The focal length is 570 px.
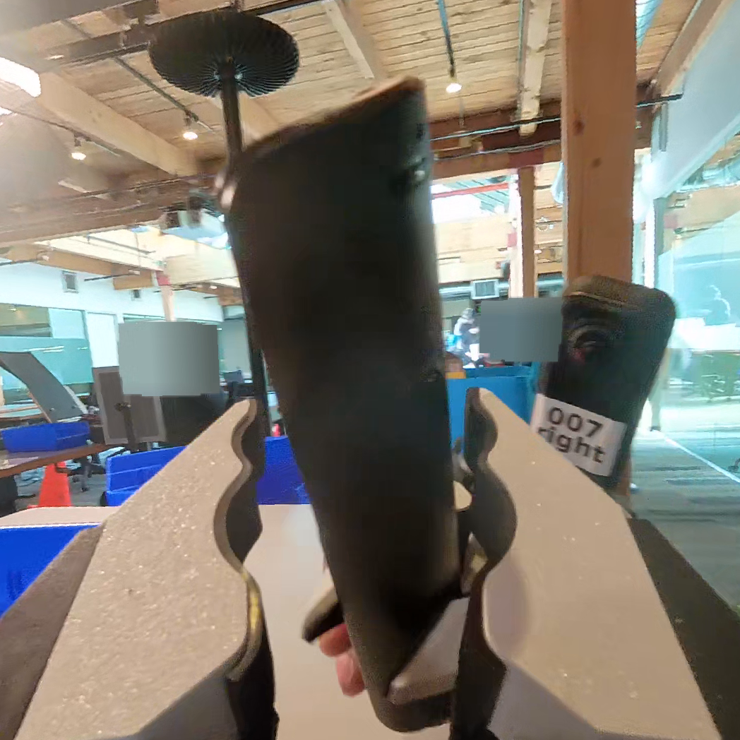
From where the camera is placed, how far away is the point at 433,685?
0.13m

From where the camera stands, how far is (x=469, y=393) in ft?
0.45

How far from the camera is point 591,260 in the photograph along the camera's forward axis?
171.9cm

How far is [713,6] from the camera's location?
4257mm

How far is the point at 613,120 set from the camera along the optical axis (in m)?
1.70

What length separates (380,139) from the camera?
0.312ft

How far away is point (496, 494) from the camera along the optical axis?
9.7cm

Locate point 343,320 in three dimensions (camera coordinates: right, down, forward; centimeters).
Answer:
(-0.5, -0.7, 10.2)

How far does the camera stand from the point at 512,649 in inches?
2.62

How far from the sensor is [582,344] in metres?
0.23
